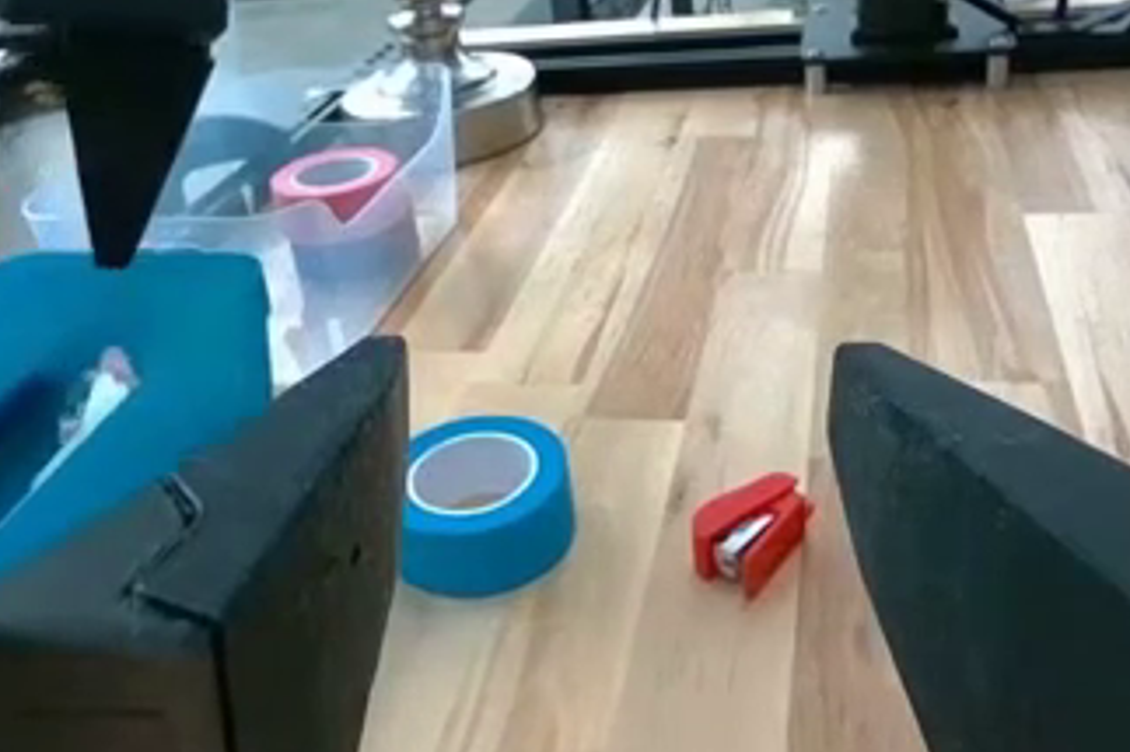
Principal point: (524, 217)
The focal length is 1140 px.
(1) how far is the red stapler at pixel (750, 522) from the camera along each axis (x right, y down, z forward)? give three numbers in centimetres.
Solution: [7.0, 9.4, 35.0]
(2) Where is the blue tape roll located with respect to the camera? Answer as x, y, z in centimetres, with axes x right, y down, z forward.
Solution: [-1.2, 8.2, 38.0]
